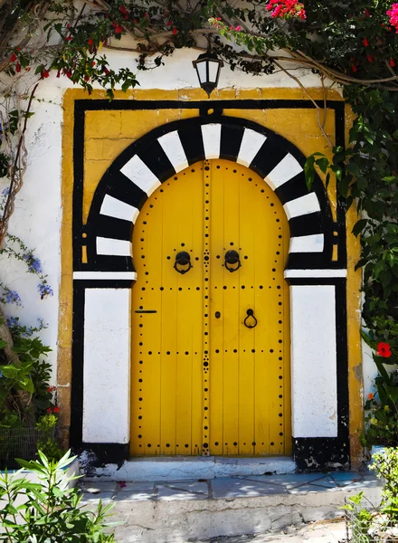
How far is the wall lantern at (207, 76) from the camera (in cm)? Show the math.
Edges: (192, 61), (216, 87)
Actual span ~ 27.0 cm
Span in pixels = sqrt((216 - 192)**2 + (87 - 61)**2) = 35 px
Focal length ~ 710 px
Distance from the camera = focal length * actual span / span in pixels = 710 * 27.0 / 35 = 547.7 cm
